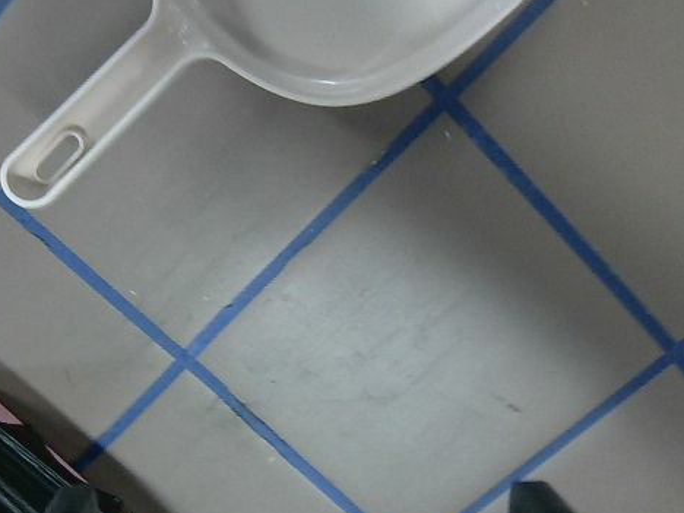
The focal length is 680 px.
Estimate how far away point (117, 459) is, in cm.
51.8
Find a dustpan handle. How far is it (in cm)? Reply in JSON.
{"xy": [105, 104], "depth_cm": 37.1}
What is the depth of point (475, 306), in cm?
46.3
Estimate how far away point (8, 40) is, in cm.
42.8
